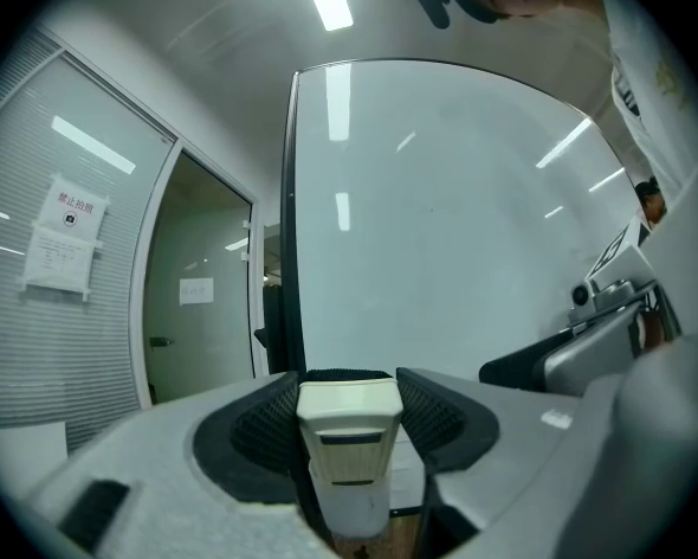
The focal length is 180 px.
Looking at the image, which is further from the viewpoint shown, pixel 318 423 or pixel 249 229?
pixel 249 229

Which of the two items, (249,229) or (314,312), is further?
(249,229)

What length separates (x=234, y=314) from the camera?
133.6cm

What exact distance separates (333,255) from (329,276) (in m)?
0.024

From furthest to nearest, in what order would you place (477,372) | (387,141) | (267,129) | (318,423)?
(267,129) > (387,141) > (477,372) > (318,423)

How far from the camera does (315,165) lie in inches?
8.56

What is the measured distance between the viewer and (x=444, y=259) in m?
0.178

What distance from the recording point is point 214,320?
3.844 feet

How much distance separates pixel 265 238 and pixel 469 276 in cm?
190.1

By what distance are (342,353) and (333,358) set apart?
0.011 metres

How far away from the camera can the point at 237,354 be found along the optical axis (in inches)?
50.88

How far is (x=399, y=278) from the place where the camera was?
0.179 metres

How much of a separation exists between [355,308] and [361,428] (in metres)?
0.120

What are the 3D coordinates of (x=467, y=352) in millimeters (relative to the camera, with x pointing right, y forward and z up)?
(124, 158, -74)

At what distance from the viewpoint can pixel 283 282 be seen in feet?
0.607

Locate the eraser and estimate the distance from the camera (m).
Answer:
[347, 442], 0.061 m

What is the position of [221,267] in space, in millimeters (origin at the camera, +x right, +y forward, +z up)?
(-1035, 1264, 111)

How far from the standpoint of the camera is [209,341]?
1108 millimetres
